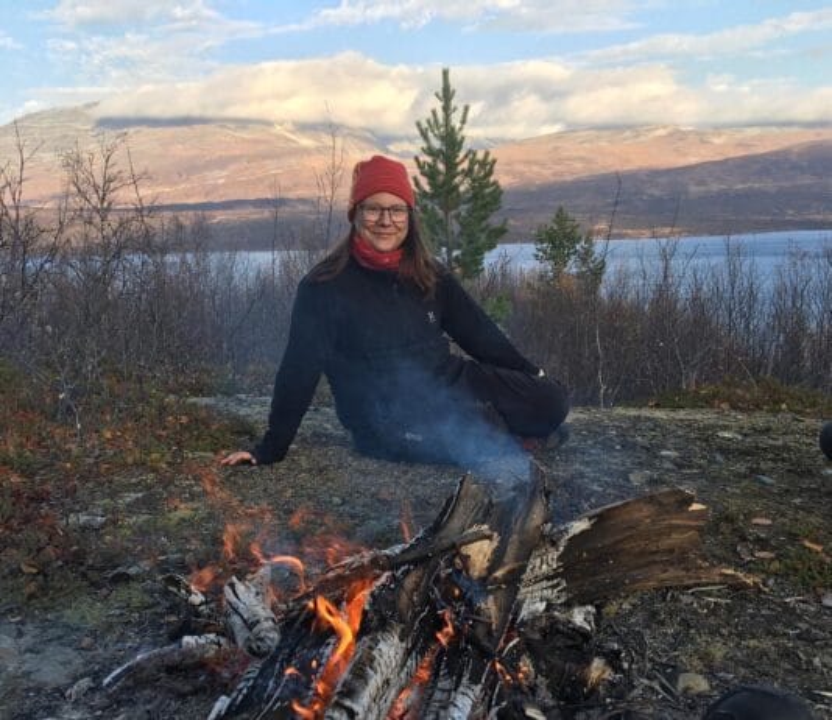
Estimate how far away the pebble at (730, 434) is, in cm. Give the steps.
Edge pixels: (715, 434), (741, 436)
Real size ≈ 18.9 cm
Apparent size = sqrt((741 - 715)^2 + (436 - 434)^2) = 26 px
Focal length ≈ 720 px
Depth = focal length * real size / apparent size = 720 * 18.9 / 26 = 523.4 cm
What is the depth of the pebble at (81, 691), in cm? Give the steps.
Edge pixels: (66, 700), (92, 678)
Real size ≈ 10.6 cm
Apparent size = sqrt((92 - 66)^2 + (700 - 678)^2) = 34 px
Depth = focal length * real size / apparent size = 720 * 10.6 / 34 = 224.5 cm
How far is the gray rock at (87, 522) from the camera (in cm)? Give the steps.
Edge pixels: (67, 519), (106, 522)
Real size ≈ 19.8 cm
Apparent size = sqrt((106 - 67)^2 + (522 - 519)^2) = 39 px
Depth = focal length * real size / apparent size = 720 * 19.8 / 39 = 365.5 cm
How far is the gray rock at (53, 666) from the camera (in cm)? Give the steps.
Edge pixels: (21, 667), (84, 667)
Real size ≈ 21.0 cm
Apparent size = 84 - 21 = 63 px
Depth = focal length * real size / apparent size = 720 * 21.0 / 63 = 240.0 cm
